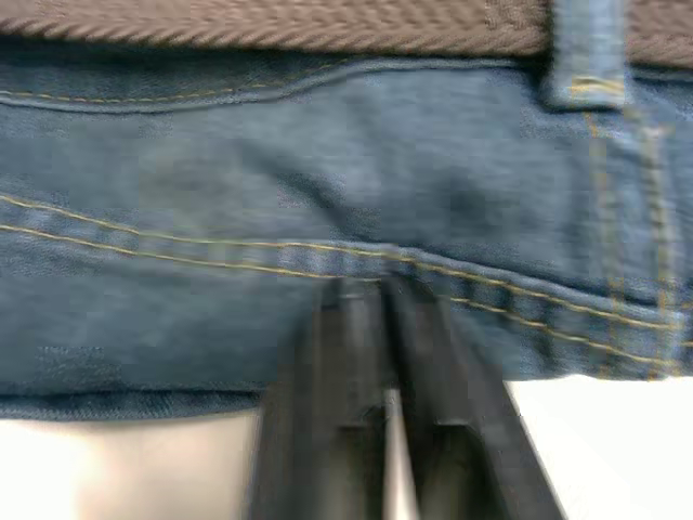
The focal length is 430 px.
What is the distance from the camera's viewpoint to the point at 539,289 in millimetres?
88

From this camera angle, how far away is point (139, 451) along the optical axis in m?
0.109

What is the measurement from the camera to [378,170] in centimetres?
9.8

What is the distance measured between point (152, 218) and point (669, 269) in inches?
4.52

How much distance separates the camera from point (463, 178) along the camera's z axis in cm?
9.2

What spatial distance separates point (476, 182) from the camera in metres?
0.091

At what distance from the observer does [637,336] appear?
3.29 inches

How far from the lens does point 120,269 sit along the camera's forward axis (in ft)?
0.337

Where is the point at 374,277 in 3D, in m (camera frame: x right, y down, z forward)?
(0.006, 0.005, 0.092)

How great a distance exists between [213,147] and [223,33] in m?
0.026

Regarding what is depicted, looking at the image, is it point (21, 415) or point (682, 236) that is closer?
point (682, 236)

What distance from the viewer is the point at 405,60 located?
0.095 metres

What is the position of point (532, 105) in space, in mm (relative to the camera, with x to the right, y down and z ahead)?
(41, -33, 92)

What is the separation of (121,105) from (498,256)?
4.03 inches

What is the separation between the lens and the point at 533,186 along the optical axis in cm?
8.9

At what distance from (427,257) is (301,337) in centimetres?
3.8

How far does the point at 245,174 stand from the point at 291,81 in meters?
0.025

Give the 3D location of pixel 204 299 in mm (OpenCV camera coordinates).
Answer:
(-34, 10, 100)

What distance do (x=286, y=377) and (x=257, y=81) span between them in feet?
0.243
